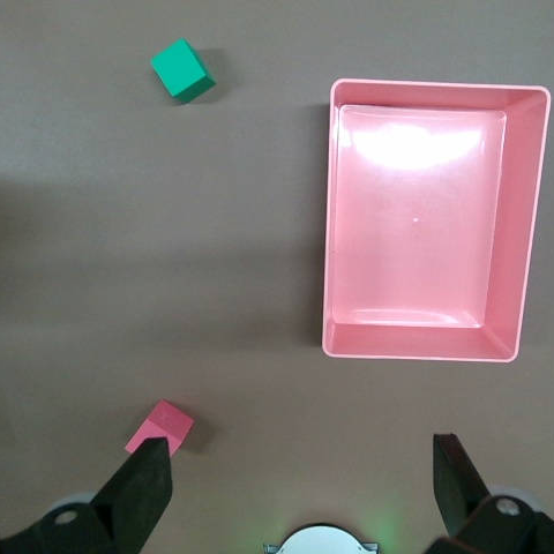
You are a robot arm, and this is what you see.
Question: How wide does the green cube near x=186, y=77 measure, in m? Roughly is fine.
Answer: approximately 0.05 metres

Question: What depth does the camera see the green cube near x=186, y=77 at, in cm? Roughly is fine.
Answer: approximately 53 centimetres

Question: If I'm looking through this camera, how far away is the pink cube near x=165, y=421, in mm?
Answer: approximately 618 millimetres

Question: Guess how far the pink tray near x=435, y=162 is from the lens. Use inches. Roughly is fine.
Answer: approximately 23 inches

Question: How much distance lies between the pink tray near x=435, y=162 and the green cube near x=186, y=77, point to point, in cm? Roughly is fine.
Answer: approximately 33 centimetres

